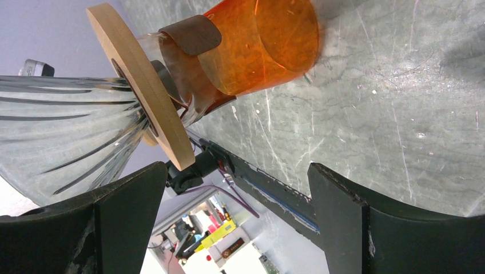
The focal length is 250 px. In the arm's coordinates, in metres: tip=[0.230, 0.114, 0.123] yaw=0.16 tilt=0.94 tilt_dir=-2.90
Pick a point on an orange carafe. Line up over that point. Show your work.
Orange carafe: at (265, 54)
Going straight down, the gripper lands at: (361, 88)
Error right in the picture ≈ -0.053 m
Error up in the picture ≈ 0.023 m
Picture right, in the arm's axes = (cos(yaw), sin(yaw)) = (cos(0.16), sin(0.16)) = (0.987, 0.159)
Picture up, in the arm's axes = (-sin(yaw), cos(yaw)) = (-0.159, 0.987)
Move = error right * picture right + error up * picture up = -0.053 * (0.987, 0.159) + 0.023 * (-0.159, 0.987) = (-0.056, 0.014) m
Goal = tip + move = (0.230, 0.114) + (-0.056, 0.014) = (0.174, 0.128) m
Length of the move = sqrt((-0.056)^2 + 0.014^2) = 0.058 m
Lined up to begin with (within 0.02 m)? 0.058 >= 0.02, so no
